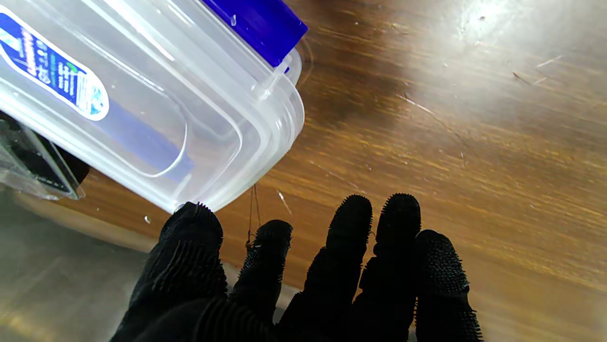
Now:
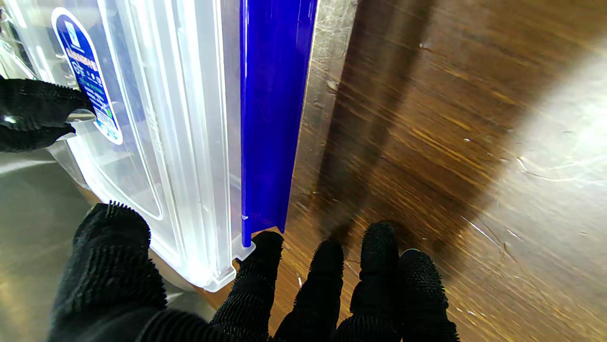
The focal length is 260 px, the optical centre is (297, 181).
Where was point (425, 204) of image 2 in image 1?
[347, 86]
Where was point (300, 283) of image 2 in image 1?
[282, 197]
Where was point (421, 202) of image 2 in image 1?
[344, 86]
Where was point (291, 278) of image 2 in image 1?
[272, 196]
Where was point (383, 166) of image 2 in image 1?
[310, 68]
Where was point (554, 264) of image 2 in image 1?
[436, 95]
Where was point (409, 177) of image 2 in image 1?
[330, 69]
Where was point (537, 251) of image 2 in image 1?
[424, 90]
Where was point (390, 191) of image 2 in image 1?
[321, 86]
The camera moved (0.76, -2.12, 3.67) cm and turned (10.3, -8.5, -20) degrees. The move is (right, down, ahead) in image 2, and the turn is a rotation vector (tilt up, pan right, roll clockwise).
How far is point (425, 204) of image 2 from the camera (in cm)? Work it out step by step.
In image 1: (347, 86)
Lens distortion: small
With the camera's turn undone = (347, 86) rotated by (-10.3, 8.5, 20) degrees = (407, 161)
Parallax in y = 161 - 204 = -43 px
Pixels from centre = 161 - 181 = -20 px
Depth = (focal length × move down - pixels from centre × move ahead) / parallax = (260 × (-2.12) - (-20) × 3.67) / (-43) = (-551.2 - (-73.4)) / (-43) = -477.8 / (-43) = 11.1 cm
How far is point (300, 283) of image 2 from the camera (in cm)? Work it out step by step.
In image 1: (282, 197)
Lens distortion: small
With the camera's turn undone = (282, 197) rotated by (-10.3, 8.5, 20) degrees = (307, 245)
Parallax in y = 245 - 283 = -38 px
Pixels from centre = 245 - 181 = 64 px
Depth = (focal length × move down - pixels from centre × move ahead) / parallax = (260 × (-2.12) - 64 × 3.67) / (-38) = (-551.2 - 234.88) / (-38) = -786.08 / (-38) = 20.7 cm
